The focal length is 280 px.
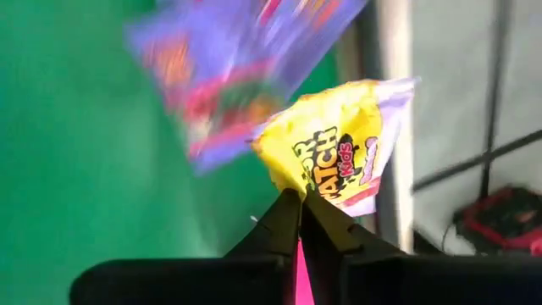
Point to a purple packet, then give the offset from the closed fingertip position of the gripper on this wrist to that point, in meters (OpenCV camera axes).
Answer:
(237, 69), offset (-0.034, -0.070, 0.058)

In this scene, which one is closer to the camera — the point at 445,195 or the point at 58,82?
the point at 58,82

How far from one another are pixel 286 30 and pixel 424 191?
161.8cm

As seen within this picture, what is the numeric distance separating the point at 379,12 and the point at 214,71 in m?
0.115

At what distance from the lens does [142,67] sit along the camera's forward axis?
0.528 feet

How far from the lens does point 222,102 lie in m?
0.175

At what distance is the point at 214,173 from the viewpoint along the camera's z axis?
197 millimetres

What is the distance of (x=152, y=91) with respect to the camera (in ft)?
0.548

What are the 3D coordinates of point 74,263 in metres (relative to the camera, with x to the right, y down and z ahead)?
(-0.139, 0.075, 0.188)

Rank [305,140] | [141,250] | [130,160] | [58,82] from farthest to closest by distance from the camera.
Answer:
[141,250], [130,160], [58,82], [305,140]

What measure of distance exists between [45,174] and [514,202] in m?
2.141

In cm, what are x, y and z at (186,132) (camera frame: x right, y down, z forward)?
(-5.8, -1.4, 17.9)

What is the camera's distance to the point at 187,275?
1.40 inches

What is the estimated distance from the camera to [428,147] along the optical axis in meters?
1.428

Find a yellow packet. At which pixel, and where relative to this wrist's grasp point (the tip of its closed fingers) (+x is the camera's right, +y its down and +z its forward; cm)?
[340, 161], offset (1.5, -1.5, -0.1)

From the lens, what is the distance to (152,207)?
19.2cm

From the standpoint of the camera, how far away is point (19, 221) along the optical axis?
0.168 metres

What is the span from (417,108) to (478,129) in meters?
0.474

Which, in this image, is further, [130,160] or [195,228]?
[195,228]
